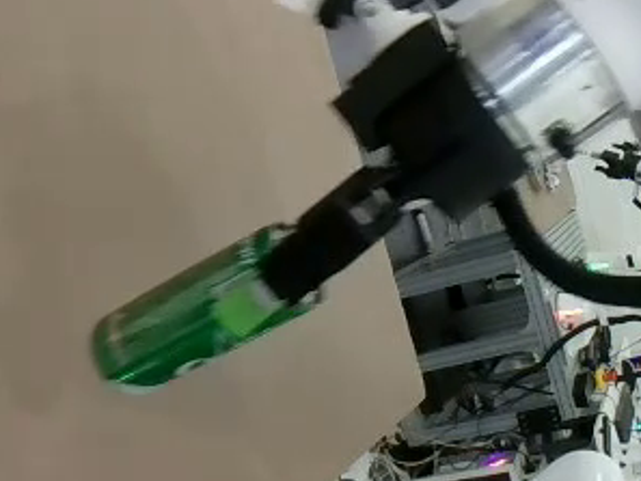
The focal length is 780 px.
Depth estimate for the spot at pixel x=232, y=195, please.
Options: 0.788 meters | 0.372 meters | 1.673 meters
0.788 meters
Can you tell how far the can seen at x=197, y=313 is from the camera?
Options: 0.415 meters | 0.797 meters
0.415 meters
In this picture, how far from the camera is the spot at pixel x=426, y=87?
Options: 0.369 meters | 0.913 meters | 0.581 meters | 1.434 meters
0.369 meters
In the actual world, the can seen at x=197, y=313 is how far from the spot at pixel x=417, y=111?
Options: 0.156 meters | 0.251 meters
0.156 meters
